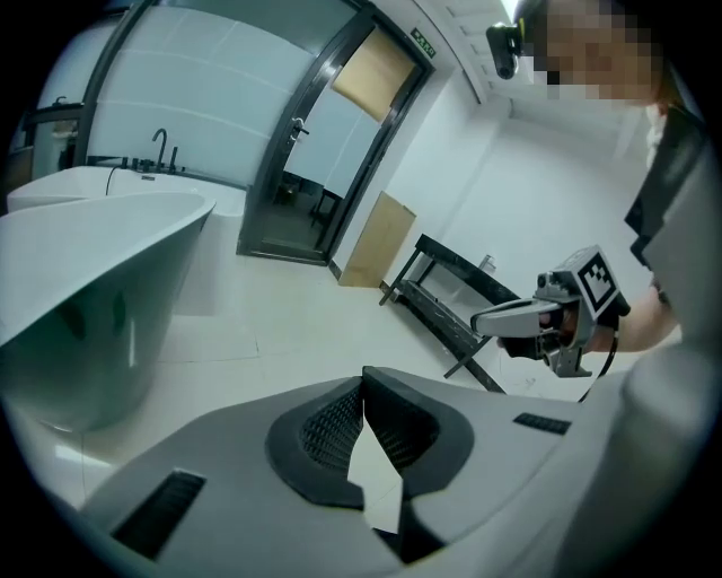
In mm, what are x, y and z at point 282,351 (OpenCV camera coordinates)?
(-418, 340, 806)

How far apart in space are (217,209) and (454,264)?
1.485 m

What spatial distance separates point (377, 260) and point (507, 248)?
4.247ft

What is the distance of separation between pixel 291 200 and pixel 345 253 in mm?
715

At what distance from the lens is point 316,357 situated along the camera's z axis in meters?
0.884

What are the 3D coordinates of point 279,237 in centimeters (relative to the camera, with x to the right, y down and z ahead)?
(-79.1, -45.7, 148.2)

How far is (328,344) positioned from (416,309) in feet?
4.217

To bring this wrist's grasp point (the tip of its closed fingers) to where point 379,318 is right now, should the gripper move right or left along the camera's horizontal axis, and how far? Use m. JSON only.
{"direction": "right", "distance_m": 0.142}

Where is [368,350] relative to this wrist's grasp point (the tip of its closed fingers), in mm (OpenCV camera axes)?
(27, 387, 1014)

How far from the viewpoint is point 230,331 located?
2.392ft

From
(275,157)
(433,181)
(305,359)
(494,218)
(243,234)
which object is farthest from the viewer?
(433,181)

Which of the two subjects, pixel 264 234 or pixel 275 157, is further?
pixel 264 234

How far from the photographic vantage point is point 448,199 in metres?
1.543

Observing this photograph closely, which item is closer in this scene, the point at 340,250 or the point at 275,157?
the point at 275,157

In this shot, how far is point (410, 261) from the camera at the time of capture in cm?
153.5

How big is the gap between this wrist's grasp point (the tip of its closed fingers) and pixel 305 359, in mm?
858

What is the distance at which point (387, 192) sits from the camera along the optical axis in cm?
141.0

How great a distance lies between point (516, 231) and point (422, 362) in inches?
57.19

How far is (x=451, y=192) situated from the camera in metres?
1.512

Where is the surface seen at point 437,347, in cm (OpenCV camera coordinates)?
(73.7, 61.0, 157.5)

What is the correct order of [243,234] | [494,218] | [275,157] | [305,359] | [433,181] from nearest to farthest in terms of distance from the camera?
[305,359] < [275,157] < [243,234] < [494,218] < [433,181]

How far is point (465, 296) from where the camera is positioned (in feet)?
4.973

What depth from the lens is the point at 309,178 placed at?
129.1 cm

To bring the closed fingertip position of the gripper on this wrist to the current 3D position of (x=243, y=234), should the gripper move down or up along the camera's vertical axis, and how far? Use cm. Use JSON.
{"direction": "up", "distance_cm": 48.6}

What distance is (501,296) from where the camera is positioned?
0.967 metres

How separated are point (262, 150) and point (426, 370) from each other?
211.0 cm

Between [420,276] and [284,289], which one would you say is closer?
[284,289]
